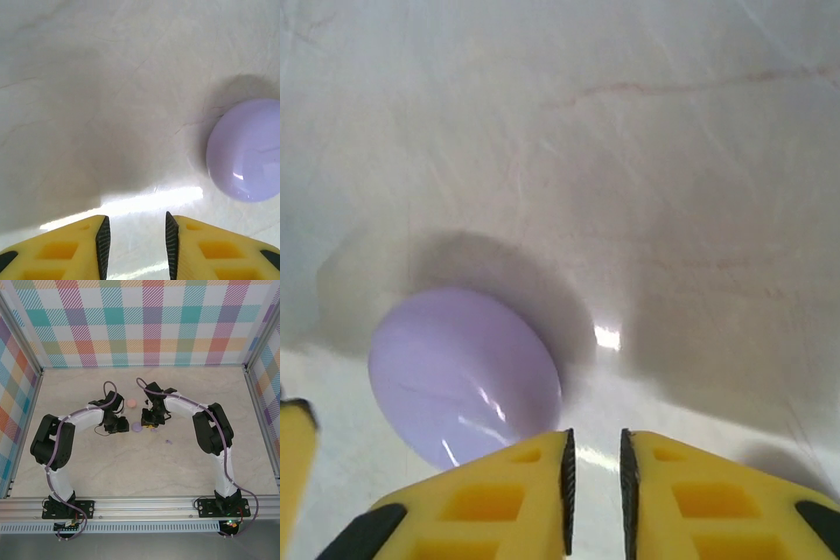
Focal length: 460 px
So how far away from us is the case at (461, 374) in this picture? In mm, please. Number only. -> 97
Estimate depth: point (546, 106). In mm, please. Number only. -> 87
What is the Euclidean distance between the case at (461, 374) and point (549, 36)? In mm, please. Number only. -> 67
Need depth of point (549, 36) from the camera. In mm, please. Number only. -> 81
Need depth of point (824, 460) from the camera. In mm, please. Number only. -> 89
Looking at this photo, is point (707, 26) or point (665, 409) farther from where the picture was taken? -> point (665, 409)
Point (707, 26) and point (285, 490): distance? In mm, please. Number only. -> 139
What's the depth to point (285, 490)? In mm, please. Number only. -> 118
